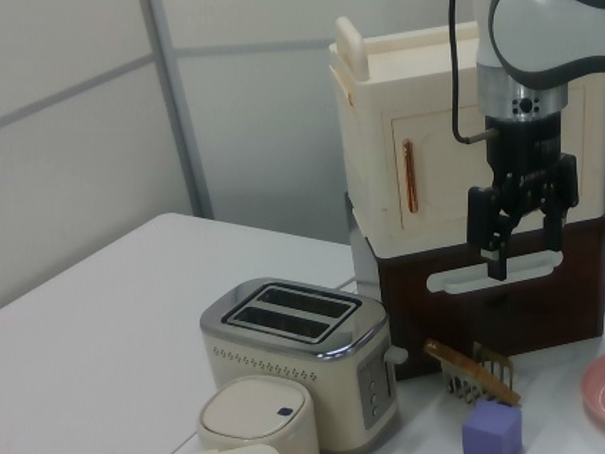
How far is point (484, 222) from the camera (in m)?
0.86
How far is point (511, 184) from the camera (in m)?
0.87
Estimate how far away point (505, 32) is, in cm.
68.8
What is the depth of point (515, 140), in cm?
84.4
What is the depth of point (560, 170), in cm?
93.0
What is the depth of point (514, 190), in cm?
87.7
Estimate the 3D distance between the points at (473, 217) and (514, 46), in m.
0.22
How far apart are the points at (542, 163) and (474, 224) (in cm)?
9.1
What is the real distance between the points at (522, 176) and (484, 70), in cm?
11.5
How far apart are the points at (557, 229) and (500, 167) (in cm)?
12.2
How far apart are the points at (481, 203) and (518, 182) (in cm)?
4.9
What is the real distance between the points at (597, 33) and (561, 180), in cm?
29.4
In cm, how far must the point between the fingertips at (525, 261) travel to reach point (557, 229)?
5.1
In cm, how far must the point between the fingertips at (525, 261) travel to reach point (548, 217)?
5.7
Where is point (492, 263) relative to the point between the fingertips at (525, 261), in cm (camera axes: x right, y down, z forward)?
-4.0, 0.4, -4.4
